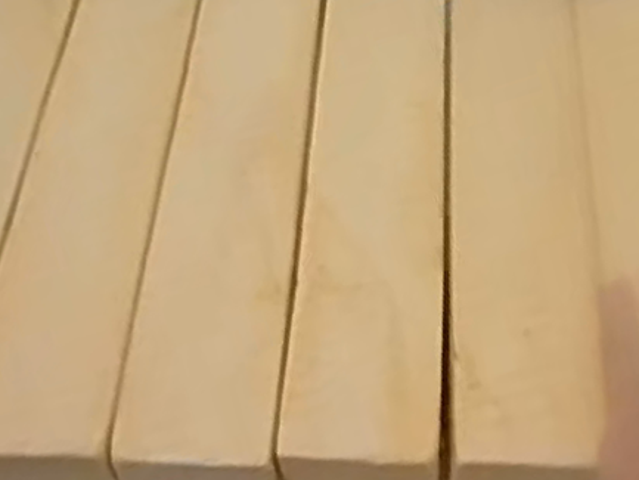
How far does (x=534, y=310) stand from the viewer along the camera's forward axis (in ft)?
1.654

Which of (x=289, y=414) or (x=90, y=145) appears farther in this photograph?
(x=90, y=145)

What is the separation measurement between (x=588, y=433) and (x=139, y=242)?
25.2 centimetres

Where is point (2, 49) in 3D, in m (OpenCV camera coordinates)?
(-0.190, -0.113, 0.630)

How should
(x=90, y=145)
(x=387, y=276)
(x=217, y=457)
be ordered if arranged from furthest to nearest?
(x=90, y=145), (x=387, y=276), (x=217, y=457)

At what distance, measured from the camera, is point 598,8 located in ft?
2.111

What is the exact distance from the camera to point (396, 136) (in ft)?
1.869

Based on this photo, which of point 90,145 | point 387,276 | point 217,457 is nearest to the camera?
point 217,457

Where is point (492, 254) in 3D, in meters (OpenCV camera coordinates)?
(0.092, 0.008, 0.527)

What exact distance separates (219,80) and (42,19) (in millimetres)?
119

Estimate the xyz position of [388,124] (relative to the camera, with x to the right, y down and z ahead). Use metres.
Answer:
(0.040, -0.064, 0.575)

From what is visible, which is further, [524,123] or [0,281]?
[524,123]

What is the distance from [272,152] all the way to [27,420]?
20.3cm

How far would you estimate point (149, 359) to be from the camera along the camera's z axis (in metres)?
0.496

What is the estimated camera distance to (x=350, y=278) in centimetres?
52.1

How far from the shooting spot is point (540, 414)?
0.467 meters

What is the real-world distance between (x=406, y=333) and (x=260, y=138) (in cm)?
15.6

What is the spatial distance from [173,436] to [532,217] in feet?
0.735

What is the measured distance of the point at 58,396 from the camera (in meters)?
0.479

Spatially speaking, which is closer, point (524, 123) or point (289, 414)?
point (289, 414)

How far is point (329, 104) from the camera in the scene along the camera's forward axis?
594 mm

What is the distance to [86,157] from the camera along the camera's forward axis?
0.579 meters

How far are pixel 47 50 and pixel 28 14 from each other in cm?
3.4
